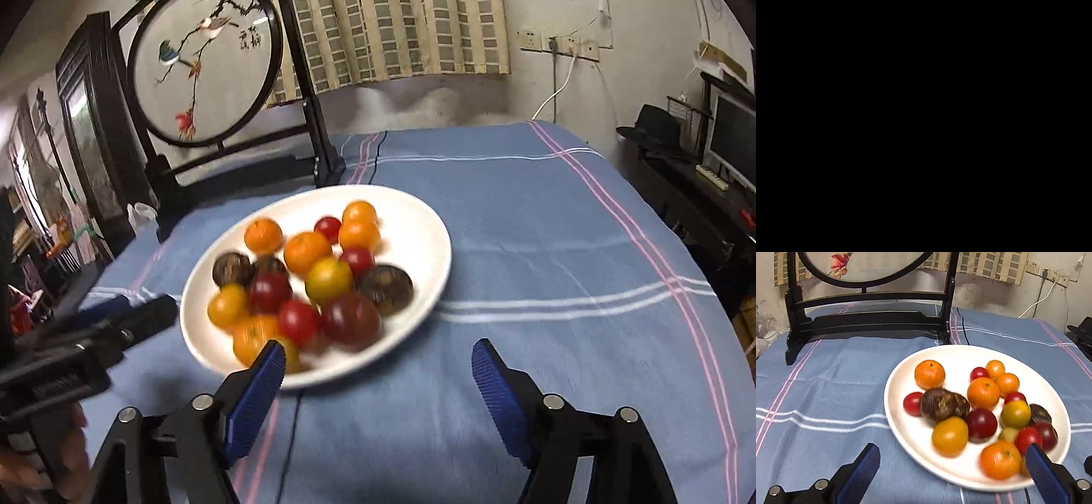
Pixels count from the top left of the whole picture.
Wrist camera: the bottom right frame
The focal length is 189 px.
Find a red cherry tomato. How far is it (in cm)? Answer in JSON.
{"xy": [913, 403], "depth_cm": 22.3}
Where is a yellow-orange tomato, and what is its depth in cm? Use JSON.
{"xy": [950, 435], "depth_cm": 18.2}
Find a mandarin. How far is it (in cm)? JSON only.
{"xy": [930, 373], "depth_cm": 25.6}
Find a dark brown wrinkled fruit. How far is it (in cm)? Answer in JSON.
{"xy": [943, 404], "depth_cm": 20.2}
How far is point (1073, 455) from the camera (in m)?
0.225
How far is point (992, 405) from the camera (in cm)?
24.3
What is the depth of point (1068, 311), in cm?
106.4
